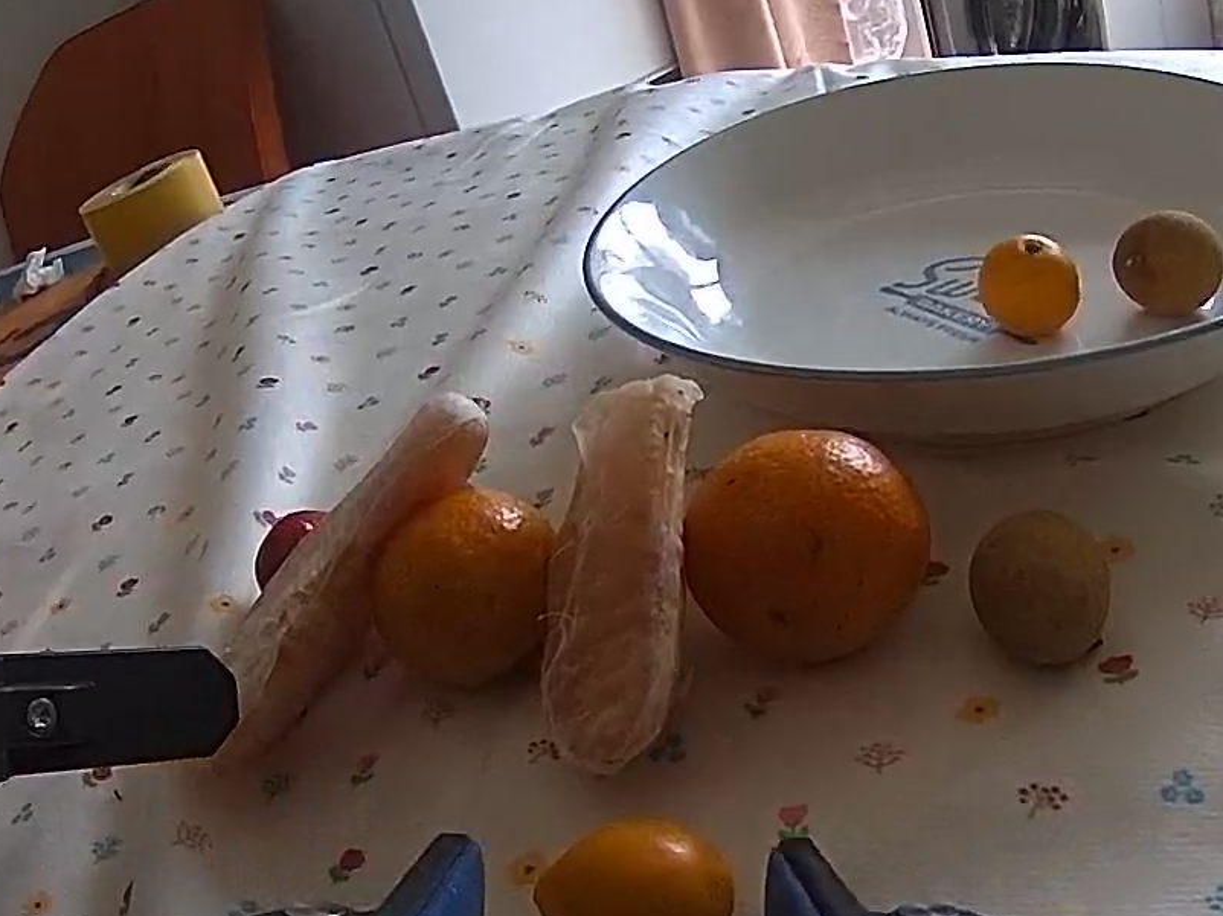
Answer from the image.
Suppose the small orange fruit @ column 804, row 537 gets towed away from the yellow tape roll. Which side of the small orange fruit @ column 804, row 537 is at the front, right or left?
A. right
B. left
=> A
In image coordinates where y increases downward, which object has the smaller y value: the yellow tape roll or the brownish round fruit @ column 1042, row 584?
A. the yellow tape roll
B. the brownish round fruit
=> A
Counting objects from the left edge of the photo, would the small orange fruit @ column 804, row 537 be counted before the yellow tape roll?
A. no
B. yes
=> A
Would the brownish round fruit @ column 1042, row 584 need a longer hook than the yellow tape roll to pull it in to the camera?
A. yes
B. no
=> B
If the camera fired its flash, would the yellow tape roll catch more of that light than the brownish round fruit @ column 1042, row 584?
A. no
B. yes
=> A
